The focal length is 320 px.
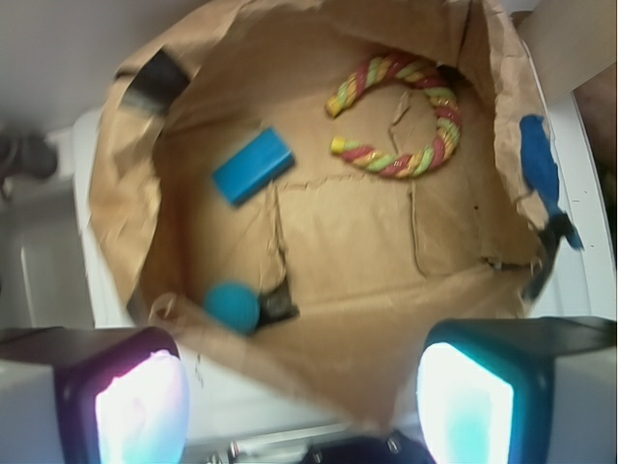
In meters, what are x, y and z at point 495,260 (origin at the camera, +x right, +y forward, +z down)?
(0.150, 0.230, 0.018)

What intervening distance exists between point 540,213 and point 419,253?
113 millimetres

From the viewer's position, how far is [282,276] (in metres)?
0.245

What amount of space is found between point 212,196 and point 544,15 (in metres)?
0.304

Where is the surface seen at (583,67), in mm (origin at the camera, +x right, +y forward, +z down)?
(214, 205, -125)

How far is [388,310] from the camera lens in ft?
0.788

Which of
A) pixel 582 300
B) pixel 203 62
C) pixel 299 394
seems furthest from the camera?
pixel 582 300

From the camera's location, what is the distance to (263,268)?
9.78 inches

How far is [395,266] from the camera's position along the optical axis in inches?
9.70

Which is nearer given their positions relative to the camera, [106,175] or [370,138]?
[106,175]

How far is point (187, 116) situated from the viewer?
257 millimetres

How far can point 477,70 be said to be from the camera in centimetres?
19.5

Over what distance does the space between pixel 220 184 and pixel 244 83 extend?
8.4cm

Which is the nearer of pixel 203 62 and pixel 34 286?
pixel 203 62

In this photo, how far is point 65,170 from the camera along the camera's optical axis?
283 millimetres

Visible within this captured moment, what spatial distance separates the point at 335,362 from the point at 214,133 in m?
0.198

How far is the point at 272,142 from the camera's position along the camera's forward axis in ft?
0.789

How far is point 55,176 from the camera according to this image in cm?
28.5

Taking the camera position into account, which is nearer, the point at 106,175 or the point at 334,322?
the point at 106,175

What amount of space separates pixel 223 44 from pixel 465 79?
186 mm

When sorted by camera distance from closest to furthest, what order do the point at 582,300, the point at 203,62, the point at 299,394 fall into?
the point at 299,394, the point at 203,62, the point at 582,300

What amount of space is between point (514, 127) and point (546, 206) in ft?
0.146

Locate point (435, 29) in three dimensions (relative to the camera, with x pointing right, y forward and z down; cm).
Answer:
(8.4, 17.8, -12.2)
